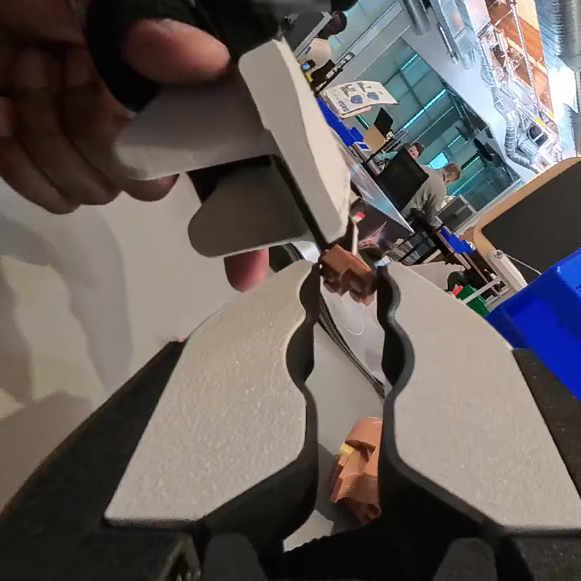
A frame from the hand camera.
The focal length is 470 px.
pixel 246,472 depth (from camera)	3in.
pixel 253,85 z distance from camera	5in.
range pixel 128,216 to pixel 244,233	5in.
pixel 38,292 → pixel 246,472 length	6in.
distance to pixel 244,233 minus distance to pixel 391,487	4in.
farther target (pixel 128,216, pixel 38,292)	Pixel 128,216.
estimated depth of pixel 497,420	3in.
true distance pixel 253,85 to pixel 391,487	4in.
